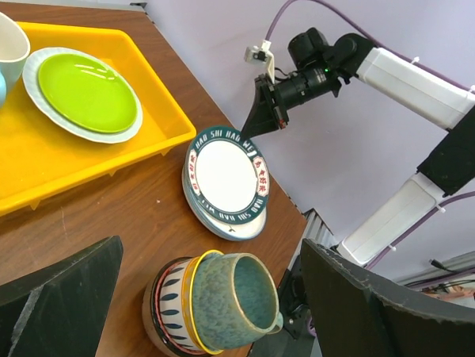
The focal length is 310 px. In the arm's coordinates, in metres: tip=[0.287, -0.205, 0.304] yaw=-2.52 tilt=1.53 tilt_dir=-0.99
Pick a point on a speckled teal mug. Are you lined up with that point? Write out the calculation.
Speckled teal mug: at (234, 297)
Going straight down, the gripper lands at: (45, 350)
Offset right in the picture: about 0.132 m
Offset up in the picture: about 0.041 m
Picture right, in the arm's axes = (cos(yaw), sin(yaw)) = (cos(-2.52), sin(-2.52)) = (-0.813, -0.582)
Picture up, in the arm's axes = (-sin(yaw), cos(yaw)) = (0.582, -0.813)
Move = offset right * picture right + offset up * picture up = 0.132 * (-0.813, -0.582) + 0.041 * (0.582, -0.813) = (-0.083, -0.110) m
Goal = tip + move = (0.287, -0.205) + (-0.083, -0.110) = (0.204, -0.315) m
Length of the move = sqrt((-0.083)^2 + (-0.110)^2) = 0.138 m
Lined up (within 0.02 m)? 0.138 >= 0.02, so no
